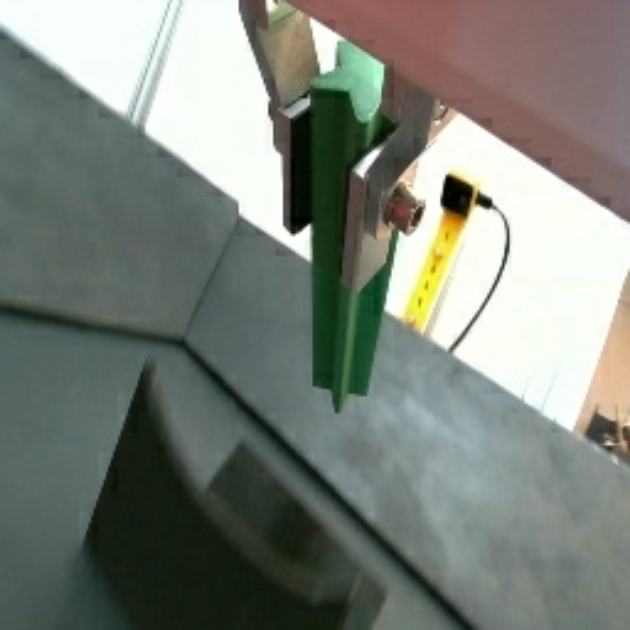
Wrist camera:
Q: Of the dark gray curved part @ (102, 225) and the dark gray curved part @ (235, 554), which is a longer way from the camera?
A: The more distant is the dark gray curved part @ (102, 225).
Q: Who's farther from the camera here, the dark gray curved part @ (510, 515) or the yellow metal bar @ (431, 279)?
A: The yellow metal bar is the more distant one.
